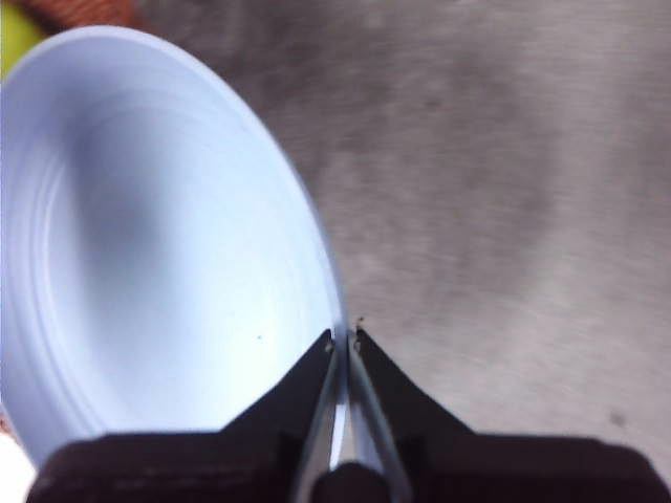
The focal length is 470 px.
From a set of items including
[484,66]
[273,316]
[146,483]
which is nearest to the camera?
[146,483]

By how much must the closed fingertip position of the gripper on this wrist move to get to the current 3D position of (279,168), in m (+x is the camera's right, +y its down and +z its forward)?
(-0.020, -0.054, 0.016)

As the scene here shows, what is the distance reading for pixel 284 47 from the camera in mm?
270

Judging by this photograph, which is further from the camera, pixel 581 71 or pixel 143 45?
pixel 581 71

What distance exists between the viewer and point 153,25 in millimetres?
309

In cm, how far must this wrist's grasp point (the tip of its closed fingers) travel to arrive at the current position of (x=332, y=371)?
1.7

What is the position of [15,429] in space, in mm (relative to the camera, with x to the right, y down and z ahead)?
(-133, 72, 190)

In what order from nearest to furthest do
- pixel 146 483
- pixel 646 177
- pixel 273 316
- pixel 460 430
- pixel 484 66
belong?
1. pixel 146 483
2. pixel 460 430
3. pixel 273 316
4. pixel 646 177
5. pixel 484 66

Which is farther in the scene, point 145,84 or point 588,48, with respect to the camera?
point 588,48

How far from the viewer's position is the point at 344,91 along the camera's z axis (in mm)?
257

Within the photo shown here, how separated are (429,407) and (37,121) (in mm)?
174

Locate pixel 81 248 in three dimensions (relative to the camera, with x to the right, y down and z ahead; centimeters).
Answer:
(-11.1, 0.0, 20.1)

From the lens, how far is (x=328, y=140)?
0.26m

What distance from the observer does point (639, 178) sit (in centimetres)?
20.3

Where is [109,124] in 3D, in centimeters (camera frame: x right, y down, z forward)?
(-8.6, -4.6, 17.5)

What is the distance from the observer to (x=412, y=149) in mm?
243

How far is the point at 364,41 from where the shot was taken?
0.823 ft

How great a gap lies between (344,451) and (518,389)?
90mm

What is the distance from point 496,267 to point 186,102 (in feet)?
0.51

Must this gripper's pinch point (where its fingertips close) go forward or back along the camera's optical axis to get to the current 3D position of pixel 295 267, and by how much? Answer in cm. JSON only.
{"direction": "forward", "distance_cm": 3.3}

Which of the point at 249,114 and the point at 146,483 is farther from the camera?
the point at 249,114

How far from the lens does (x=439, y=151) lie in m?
0.24

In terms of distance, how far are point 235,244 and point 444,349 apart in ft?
0.41

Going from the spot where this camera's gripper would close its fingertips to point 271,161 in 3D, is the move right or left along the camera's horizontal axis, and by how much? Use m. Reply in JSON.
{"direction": "left", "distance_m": 0.023}

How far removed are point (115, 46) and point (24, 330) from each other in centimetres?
12.8

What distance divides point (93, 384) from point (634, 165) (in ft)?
0.82

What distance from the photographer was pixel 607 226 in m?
0.21
